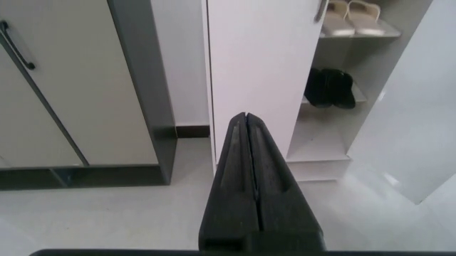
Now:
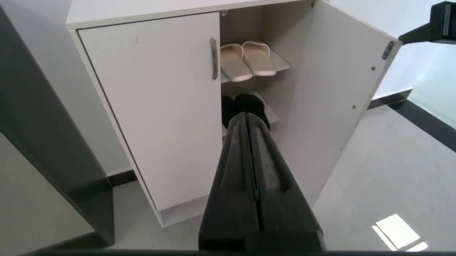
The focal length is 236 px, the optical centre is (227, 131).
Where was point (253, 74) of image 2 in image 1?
[356, 32]
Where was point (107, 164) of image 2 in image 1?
[179, 115]
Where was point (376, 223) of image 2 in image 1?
out of view
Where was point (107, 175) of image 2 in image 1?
[176, 124]
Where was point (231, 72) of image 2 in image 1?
[332, 27]
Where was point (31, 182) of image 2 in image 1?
[126, 91]
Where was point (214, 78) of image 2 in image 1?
[316, 21]
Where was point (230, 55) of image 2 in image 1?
[331, 14]
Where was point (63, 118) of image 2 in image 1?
[158, 53]
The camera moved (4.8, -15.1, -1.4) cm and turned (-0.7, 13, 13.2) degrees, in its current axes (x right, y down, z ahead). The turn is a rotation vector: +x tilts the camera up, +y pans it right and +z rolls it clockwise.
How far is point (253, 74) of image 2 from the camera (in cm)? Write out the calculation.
Match in image 1: (356, 32)
Lens distortion: small
Corrected for the turn = (356, 32) rotated by (0.7, -13, -13.2) degrees = (271, 18)
Parallax in y = 18 - 74 = -56 px
Pixels from centre = 18 - 131 = -113 px
Depth = (focal length × move down - pixels from centre × move ahead) / parallax = (236 × (-15.1) - (-113) × (-1.4)) / (-56) = (-3563.6 - 158.2) / (-56) = -3721.8 / (-56) = 66.5 cm
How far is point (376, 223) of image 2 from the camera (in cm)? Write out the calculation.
Match in image 1: out of view, so can't triangulate
Depth by eye ≈ 98.5 cm
